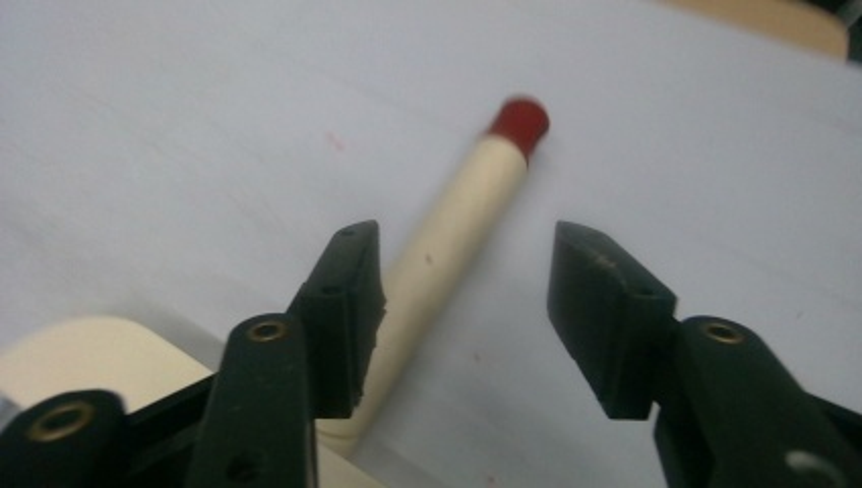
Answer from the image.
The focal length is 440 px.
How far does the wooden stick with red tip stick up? 0.7 inches.
